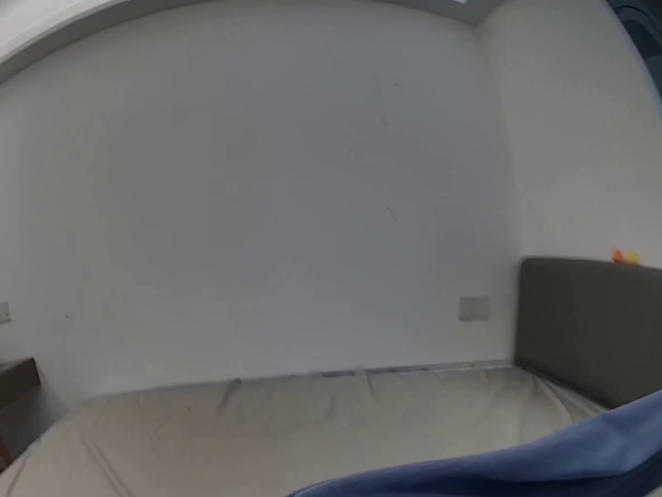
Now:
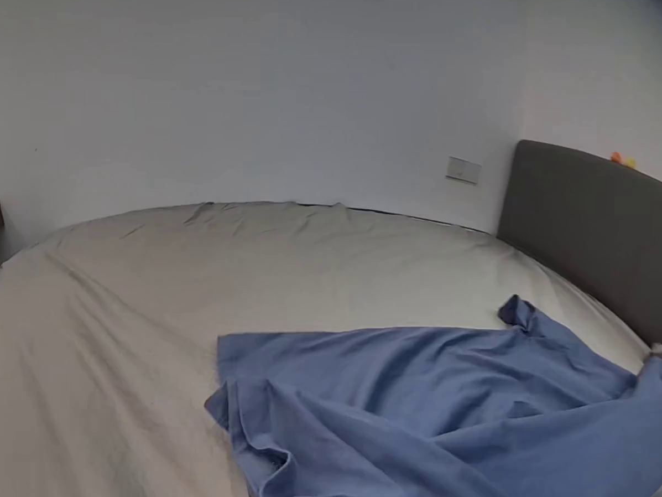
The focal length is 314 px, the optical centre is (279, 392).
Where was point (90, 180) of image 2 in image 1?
[123, 353]
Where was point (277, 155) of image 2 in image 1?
[296, 329]
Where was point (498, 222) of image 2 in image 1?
[513, 350]
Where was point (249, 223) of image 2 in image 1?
[277, 414]
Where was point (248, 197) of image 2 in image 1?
[273, 371]
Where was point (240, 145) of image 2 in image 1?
[261, 322]
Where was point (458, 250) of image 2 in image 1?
[478, 411]
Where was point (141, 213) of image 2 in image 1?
[173, 392]
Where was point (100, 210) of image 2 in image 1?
[134, 382]
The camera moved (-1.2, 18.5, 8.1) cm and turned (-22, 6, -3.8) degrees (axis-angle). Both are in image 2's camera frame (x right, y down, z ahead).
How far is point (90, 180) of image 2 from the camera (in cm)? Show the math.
Match in image 1: (123, 353)
Lens distortion: too large to triangulate
Depth ~ 88.4 cm
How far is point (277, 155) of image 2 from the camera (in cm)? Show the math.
Match in image 1: (296, 329)
Lens distortion: too large to triangulate
Depth ~ 92.8 cm
